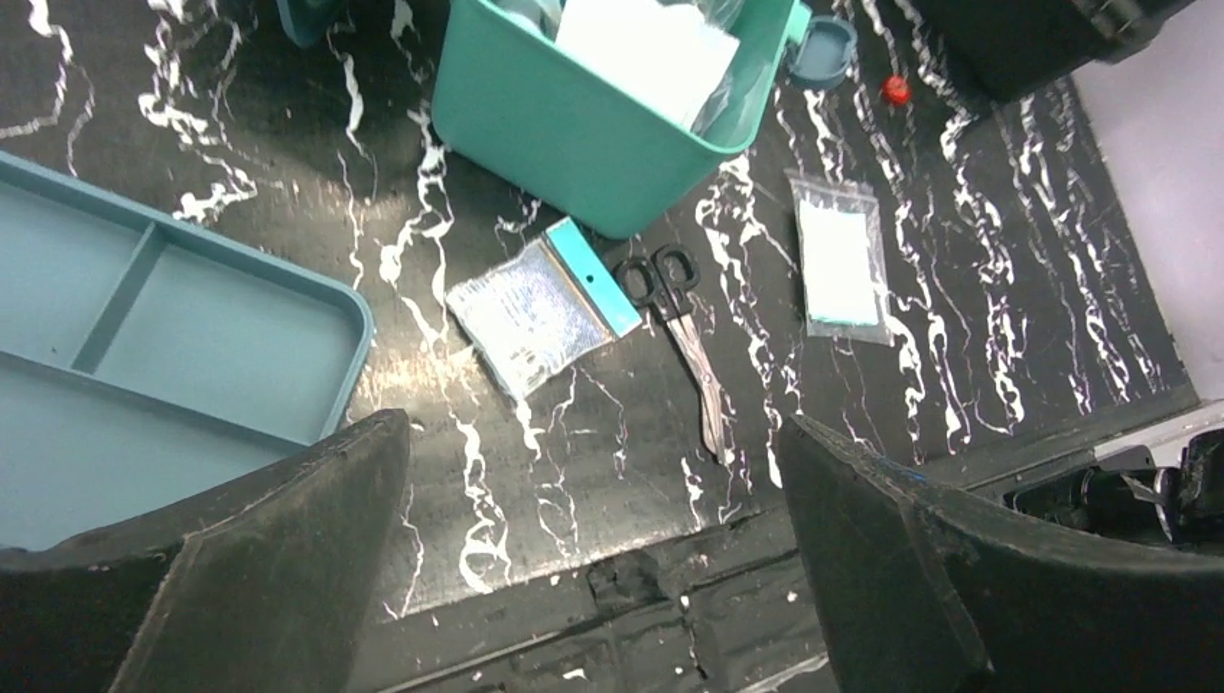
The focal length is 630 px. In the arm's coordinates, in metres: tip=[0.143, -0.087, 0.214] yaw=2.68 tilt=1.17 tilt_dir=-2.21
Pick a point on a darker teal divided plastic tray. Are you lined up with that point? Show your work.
Darker teal divided plastic tray: at (185, 345)
Where the gripper would land if lowered vertically: (445, 476)
Gap right in the picture ≈ -0.128 m
Gap up in the picture ≈ 0.057 m
Picture right, in the arm's axes = (cos(yaw), sin(yaw)) = (cos(2.68), sin(2.68)) = (-0.895, 0.445)
Picture up, in the arm's axes = (-sin(yaw), cos(yaw)) = (-0.445, -0.895)
Move = gap right × picture right + gap up × picture up = -0.128 × (-0.895, 0.445) + 0.057 × (-0.445, -0.895) = (0.089, -0.108) m
Goal = tip + move = (0.143, -0.087) + (0.089, -0.108) = (0.232, -0.195) m
Distance to move = √(0.089² + (-0.108)²) = 0.140 m
Lined up (within 0.02 m)? 0.140 ≥ 0.02, so no
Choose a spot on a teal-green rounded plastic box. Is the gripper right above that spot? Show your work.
Teal-green rounded plastic box: at (529, 114)
Where the gripper would land if lowered vertically: (445, 476)
Gap right in the picture ≈ 0.016 m
Gap up in the picture ≈ 0.173 m
Picture right, in the arm's axes = (cos(yaw), sin(yaw)) = (cos(2.68), sin(2.68)) = (-0.895, 0.445)
Picture up, in the arm's axes = (-sin(yaw), cos(yaw)) = (-0.445, -0.895)
Move = gap right × picture right + gap up × picture up = 0.016 × (-0.895, 0.445) + 0.173 × (-0.445, -0.895) = (-0.091, -0.148) m
Goal = tip + move = (0.143, -0.087) + (-0.091, -0.148) = (0.052, -0.235) m
Distance to move = √((-0.091)² + (-0.148)²) = 0.174 m
Lined up (within 0.02 m)? 0.174 ≥ 0.02, so no
